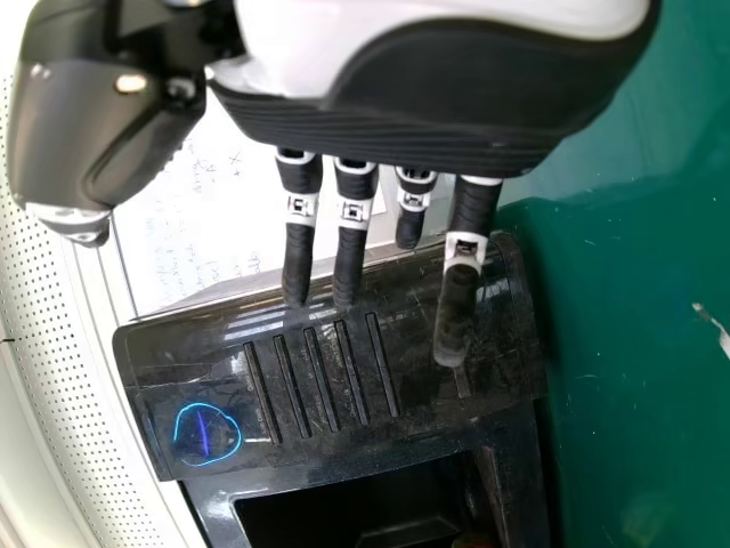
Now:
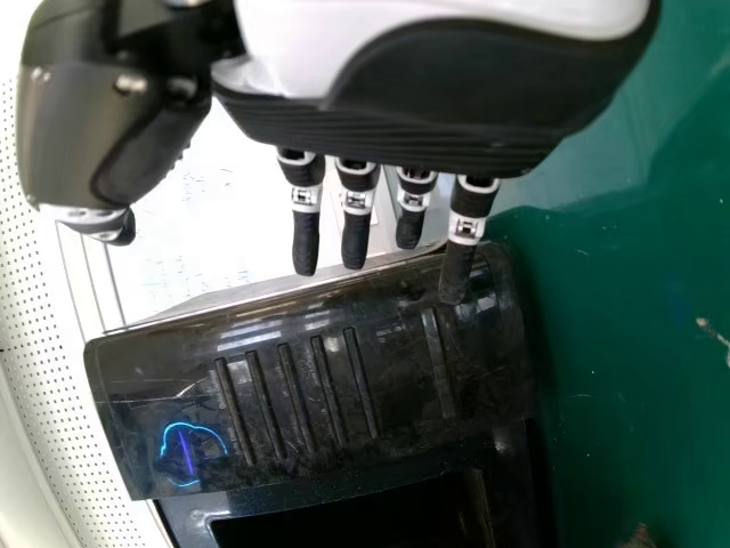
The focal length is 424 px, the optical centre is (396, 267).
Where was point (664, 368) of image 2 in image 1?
[664, 348]
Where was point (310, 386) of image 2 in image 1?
[334, 368]
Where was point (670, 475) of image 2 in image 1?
[670, 448]
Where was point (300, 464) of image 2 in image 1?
[324, 442]
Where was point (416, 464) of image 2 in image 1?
[431, 441]
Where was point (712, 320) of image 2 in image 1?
[706, 305]
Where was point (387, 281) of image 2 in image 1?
[406, 268]
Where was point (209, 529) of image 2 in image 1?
[232, 508]
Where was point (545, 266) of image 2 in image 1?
[554, 255]
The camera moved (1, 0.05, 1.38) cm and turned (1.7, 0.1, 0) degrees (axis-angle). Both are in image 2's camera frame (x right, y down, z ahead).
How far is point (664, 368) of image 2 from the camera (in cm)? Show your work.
Same point in image 1: (664, 348)
Lens distortion: too large to triangulate
Depth by eye ≈ 13.4 cm
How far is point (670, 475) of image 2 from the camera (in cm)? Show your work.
Same point in image 1: (670, 448)
Lens distortion: too large to triangulate
Depth by eye ≈ 13.5 cm
